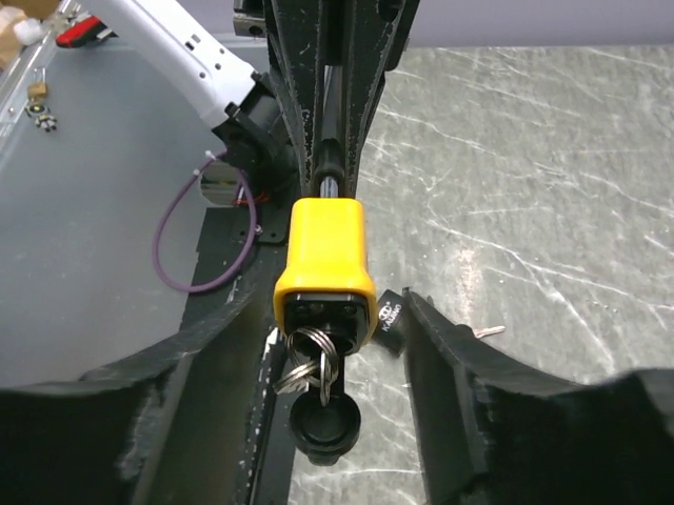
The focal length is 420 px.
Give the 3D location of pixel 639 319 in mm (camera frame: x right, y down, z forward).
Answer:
(310, 73, 431)

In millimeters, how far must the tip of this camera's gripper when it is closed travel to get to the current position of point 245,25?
129

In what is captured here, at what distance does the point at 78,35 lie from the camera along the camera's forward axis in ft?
2.29

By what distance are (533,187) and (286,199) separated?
1.015 feet

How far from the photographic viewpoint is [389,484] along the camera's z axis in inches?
15.46

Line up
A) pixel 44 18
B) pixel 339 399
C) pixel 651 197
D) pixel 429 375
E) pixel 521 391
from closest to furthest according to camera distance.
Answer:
1. pixel 521 391
2. pixel 429 375
3. pixel 339 399
4. pixel 651 197
5. pixel 44 18

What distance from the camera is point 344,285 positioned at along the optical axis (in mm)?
110

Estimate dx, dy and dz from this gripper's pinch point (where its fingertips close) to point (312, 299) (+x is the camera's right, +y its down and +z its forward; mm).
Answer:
(-3, -5, -39)

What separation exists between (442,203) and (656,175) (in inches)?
10.26

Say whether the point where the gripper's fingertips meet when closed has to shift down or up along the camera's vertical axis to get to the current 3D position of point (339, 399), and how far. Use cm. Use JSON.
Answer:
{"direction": "down", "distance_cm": 2.7}

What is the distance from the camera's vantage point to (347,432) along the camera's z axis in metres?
0.12

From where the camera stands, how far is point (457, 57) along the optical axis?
62.0cm

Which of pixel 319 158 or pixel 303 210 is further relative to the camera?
pixel 319 158

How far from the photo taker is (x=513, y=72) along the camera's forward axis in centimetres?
59.6

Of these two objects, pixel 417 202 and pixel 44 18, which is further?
pixel 44 18

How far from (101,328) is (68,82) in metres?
0.46

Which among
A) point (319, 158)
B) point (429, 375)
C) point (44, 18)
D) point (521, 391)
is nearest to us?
point (521, 391)

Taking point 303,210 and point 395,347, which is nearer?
point 303,210

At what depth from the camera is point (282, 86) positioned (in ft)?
0.56

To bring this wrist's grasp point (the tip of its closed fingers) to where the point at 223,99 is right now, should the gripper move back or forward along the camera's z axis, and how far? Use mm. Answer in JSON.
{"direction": "forward", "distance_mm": 257}

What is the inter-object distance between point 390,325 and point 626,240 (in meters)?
0.29

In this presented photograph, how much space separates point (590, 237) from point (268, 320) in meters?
0.38

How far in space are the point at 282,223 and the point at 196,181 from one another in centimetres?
14.9

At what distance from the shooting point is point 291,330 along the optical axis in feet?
0.39

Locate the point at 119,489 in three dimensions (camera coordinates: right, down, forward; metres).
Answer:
(-0.035, 0.037, 0.064)

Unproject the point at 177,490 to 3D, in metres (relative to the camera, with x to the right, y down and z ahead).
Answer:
(-0.033, 0.047, 0.080)

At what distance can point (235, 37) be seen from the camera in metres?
0.69
